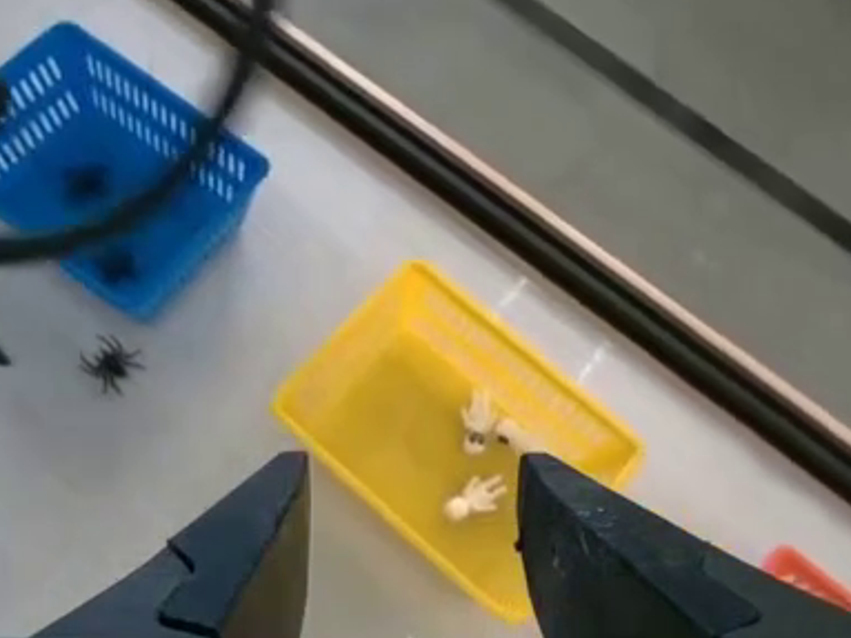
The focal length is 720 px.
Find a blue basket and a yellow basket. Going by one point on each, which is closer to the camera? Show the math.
Blue basket: pixel (112, 165), depth ≈ 43.4 cm
Yellow basket: pixel (458, 456), depth ≈ 39.4 cm
Depths: 39.4 < 43.4
Closer to the camera: yellow basket
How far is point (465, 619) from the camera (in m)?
0.37
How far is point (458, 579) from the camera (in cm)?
31.9
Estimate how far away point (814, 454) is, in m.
0.41
